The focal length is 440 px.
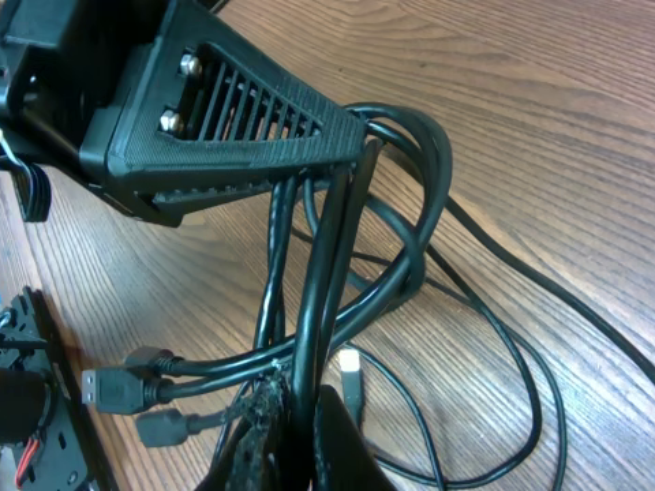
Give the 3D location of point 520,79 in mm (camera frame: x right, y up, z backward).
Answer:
(154, 132, -357)

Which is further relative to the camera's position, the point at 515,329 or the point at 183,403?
the point at 183,403

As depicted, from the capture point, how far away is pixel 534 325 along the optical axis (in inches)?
11.33

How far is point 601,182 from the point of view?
30.4 cm

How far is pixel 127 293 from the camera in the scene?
443 mm

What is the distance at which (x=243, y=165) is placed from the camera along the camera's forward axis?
0.140 meters

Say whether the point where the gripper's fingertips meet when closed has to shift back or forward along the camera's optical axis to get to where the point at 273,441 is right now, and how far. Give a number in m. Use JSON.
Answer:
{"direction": "back", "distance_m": 0.028}

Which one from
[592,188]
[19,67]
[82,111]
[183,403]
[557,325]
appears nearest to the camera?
[19,67]

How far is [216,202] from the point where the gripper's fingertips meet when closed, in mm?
94

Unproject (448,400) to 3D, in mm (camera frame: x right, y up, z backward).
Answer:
(78, -101, -291)

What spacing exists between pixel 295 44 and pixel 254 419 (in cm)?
48.0

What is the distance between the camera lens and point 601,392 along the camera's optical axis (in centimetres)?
26.1

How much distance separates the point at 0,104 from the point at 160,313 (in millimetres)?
335

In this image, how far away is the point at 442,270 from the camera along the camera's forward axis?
0.324 metres

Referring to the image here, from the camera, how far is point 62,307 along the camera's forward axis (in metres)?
0.477

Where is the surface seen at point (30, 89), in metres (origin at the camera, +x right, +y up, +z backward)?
(-0.078, 0.041, -0.112)

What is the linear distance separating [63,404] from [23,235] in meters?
0.284

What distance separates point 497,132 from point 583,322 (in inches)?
6.07

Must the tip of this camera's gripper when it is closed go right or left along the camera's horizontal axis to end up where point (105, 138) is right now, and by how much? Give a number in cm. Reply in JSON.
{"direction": "left", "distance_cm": 6.2}

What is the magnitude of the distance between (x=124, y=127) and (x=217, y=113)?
0.031m

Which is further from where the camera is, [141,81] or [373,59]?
[373,59]

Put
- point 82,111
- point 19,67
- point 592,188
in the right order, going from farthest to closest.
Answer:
1. point 592,188
2. point 82,111
3. point 19,67

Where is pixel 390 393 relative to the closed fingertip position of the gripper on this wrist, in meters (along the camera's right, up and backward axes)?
(0.048, -0.067, -0.211)

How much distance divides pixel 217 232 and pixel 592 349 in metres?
0.316

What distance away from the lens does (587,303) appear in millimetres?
281

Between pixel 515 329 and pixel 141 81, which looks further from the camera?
pixel 515 329

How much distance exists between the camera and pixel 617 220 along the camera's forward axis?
292 millimetres
